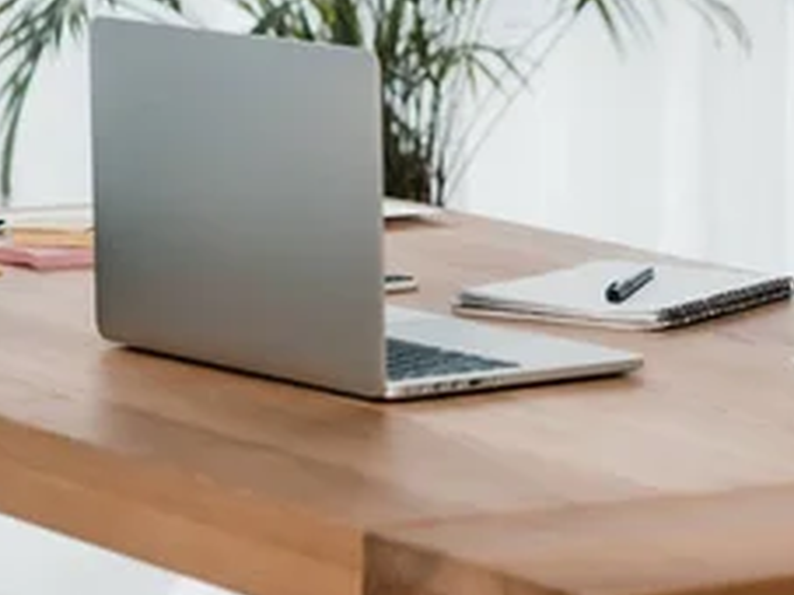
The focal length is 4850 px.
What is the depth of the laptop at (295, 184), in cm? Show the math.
Endpoints: (93, 291), (639, 357)
Physical span ≈ 39.7 cm
Span in pixels = sqrt((639 - 93)^2 + (357 - 291)^2) = 550 px
Distance = focal length * physical span / span in pixels = 4850 * 39.7 / 550 = 350.1 cm
